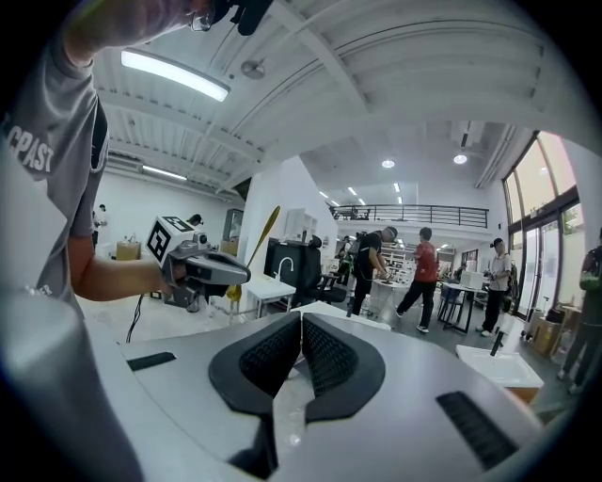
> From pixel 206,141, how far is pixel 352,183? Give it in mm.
7010mm
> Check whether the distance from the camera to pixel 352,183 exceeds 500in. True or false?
false
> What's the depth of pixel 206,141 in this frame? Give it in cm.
194.5cm
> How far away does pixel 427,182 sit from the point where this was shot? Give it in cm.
499.8cm
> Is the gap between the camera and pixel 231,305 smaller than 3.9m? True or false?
true
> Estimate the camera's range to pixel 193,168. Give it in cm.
265.8cm
